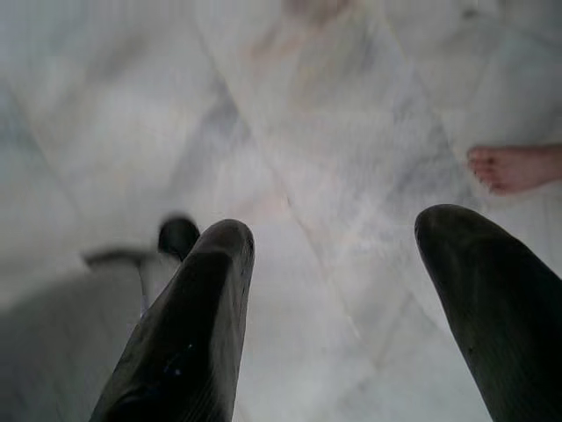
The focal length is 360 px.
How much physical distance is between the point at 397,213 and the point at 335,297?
0.632 feet

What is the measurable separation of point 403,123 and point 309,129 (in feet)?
0.59

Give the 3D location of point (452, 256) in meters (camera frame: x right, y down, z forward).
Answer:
(0.040, 0.012, 0.083)

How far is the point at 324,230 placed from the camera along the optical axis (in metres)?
0.63

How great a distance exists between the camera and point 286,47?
595 millimetres

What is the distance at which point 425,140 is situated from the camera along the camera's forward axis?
666mm

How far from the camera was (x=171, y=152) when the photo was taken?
0.58 m

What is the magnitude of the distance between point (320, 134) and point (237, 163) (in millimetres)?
153

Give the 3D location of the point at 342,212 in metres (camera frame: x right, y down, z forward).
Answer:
(0.109, 0.010, 0.638)

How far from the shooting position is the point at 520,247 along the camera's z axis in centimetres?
7.2

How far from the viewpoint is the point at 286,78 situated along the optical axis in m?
0.60

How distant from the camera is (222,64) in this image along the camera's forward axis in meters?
0.58

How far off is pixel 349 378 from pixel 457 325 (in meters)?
0.66

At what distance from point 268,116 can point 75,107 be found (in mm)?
303

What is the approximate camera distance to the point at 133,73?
1.840 ft

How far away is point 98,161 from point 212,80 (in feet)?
0.74

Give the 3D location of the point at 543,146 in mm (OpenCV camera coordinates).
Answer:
(558, -129, 755)

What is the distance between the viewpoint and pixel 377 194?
0.65 metres
